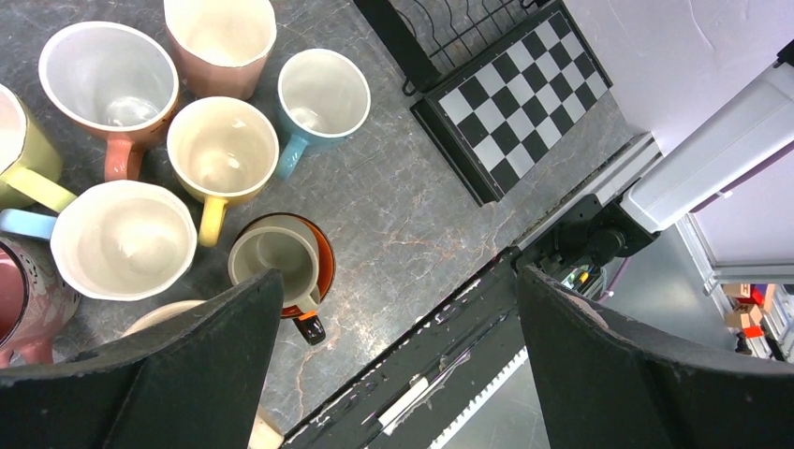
Prompt: If I tell someone to run a cable straight from the camera to one object, which needs less cable, the pink cup at (39, 301) or the yellow cup at (222, 144)?
Response: the pink cup

Prompt: Sweeping across the picture rightward, which of the pink cup at (39, 301) or the yellow cup at (222, 144) gets touched first?
Response: the pink cup

Prompt: Does `assert z(the blue cup at (323, 89)) >= z(the pink cup at (39, 301))` pass, with z the distance along the camera's optical axis?
Response: yes

Prompt: If the arm must approach the pink cup at (39, 301) from the side without crossing over the blue cup at (323, 89) in the image, should it come from the right or left?
Response: left

